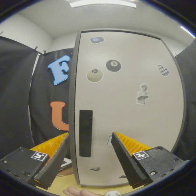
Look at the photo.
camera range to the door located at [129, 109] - 8 in
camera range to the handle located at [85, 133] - 8 in
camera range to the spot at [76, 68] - 9 in
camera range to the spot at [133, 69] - 9 in
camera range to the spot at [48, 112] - 31 in
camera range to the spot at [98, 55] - 9 in
